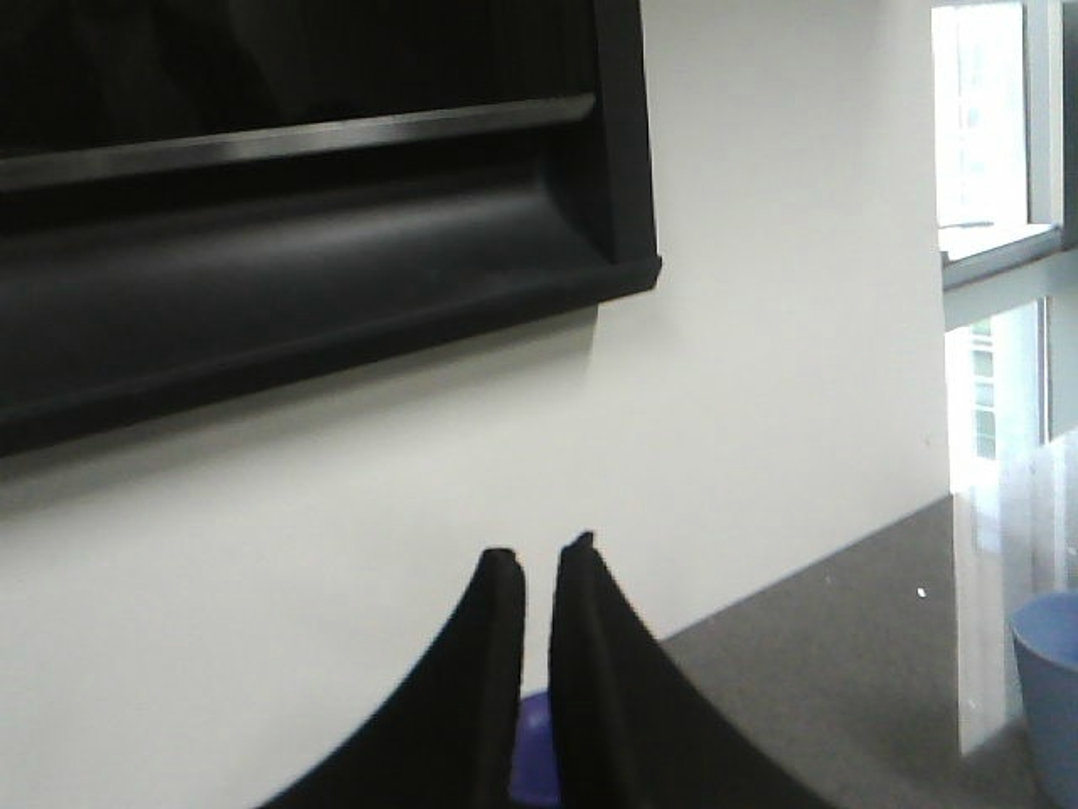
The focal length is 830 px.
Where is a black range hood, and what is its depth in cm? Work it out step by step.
Location: (226, 260)
Endpoints: (287, 95), (351, 364)
Size in pixels = √((351 - 287)² + (364 - 95)²) = 277 px
Physical size ≈ 14.7 cm
Depth = focal length · physical size / size in pixels = 830 · 14.7 / 277 = 44.0 cm
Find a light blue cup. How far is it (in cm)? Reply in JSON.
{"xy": [1046, 624], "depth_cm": 47.6}
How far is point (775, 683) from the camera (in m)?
0.597
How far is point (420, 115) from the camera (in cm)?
44.4
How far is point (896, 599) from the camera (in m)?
0.671
